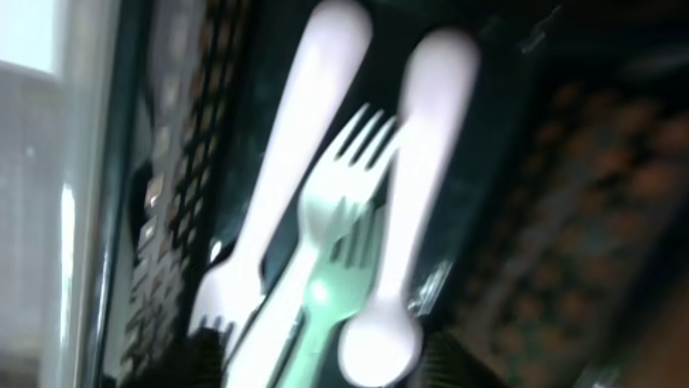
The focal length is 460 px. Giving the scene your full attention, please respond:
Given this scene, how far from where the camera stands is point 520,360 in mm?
146

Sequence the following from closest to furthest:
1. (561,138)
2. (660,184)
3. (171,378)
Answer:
(171,378), (660,184), (561,138)

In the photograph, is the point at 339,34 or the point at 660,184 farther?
the point at 339,34

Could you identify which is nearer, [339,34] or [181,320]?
[339,34]

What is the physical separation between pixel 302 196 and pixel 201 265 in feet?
0.17

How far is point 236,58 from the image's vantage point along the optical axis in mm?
150

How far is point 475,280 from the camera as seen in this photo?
179mm

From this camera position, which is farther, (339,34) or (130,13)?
(339,34)

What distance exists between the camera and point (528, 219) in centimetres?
15.7

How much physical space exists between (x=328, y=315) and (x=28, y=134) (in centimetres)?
14.0

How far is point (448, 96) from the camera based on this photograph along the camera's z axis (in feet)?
0.53

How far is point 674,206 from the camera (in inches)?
4.30

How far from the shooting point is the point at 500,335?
6.20 inches

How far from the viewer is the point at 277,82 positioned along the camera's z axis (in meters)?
0.16

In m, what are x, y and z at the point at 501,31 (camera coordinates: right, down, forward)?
(0.054, -0.056, 0.160)

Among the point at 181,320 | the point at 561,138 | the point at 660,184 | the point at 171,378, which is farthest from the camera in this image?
the point at 181,320

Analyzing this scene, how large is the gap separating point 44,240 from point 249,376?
0.11 metres

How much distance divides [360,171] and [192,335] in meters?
0.10

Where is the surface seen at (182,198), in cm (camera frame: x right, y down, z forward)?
(-5.0, 0.1, 13.9)

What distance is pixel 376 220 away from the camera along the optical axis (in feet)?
0.60

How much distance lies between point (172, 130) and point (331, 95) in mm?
66

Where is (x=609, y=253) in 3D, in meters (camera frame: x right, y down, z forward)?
(0.070, 0.016, 0.123)

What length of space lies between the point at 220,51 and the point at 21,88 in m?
0.09
